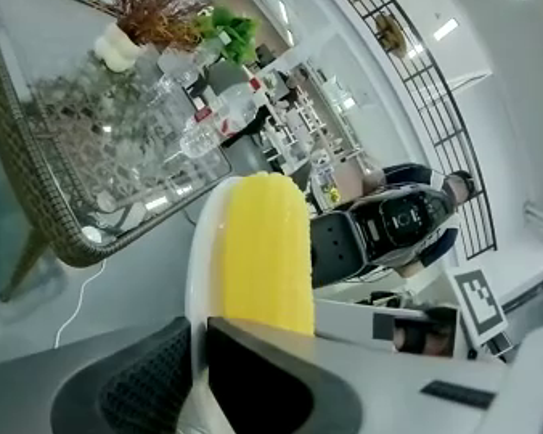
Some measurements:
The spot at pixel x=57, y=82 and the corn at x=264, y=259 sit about 432 mm from each other.
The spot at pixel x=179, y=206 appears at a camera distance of 440 mm.
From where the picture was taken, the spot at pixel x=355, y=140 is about 4470 mm away.
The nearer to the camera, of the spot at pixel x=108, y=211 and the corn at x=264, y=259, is the corn at x=264, y=259.
